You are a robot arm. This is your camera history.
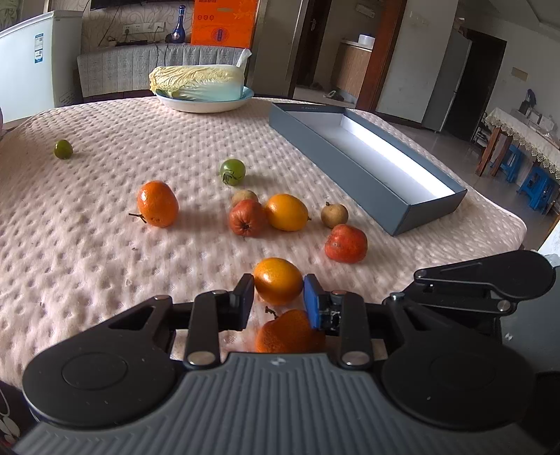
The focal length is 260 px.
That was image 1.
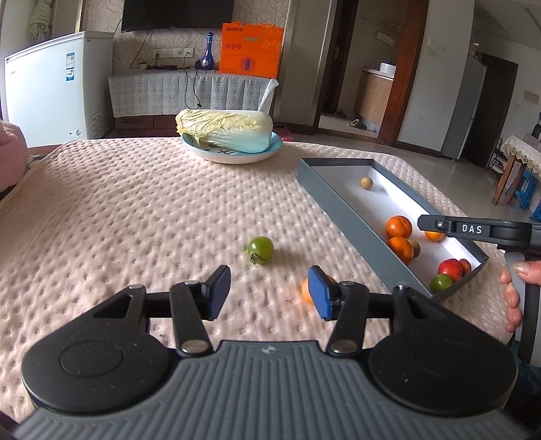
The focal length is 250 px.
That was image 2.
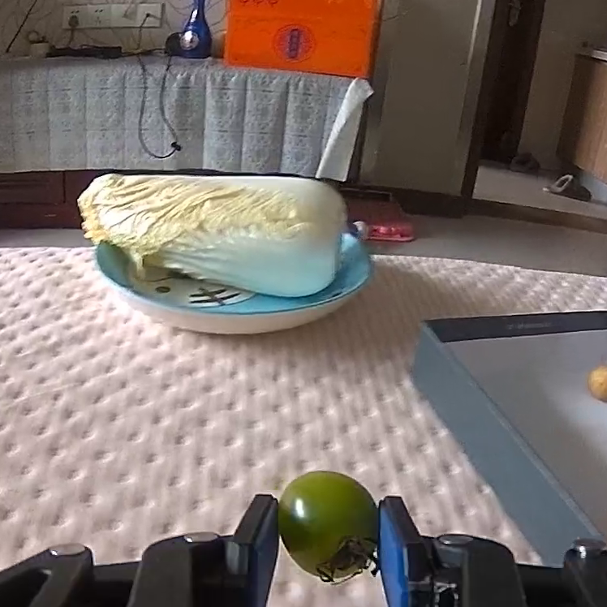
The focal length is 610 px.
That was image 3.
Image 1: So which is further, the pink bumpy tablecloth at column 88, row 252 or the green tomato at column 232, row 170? The green tomato.
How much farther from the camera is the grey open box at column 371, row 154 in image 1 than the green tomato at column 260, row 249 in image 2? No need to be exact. 17 cm.
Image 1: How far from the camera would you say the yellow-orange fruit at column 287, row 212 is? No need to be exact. 22 cm.
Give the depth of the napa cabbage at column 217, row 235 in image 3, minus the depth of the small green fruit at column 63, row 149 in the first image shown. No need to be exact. 14 cm.
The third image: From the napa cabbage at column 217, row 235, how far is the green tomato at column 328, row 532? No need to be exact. 30 cm.
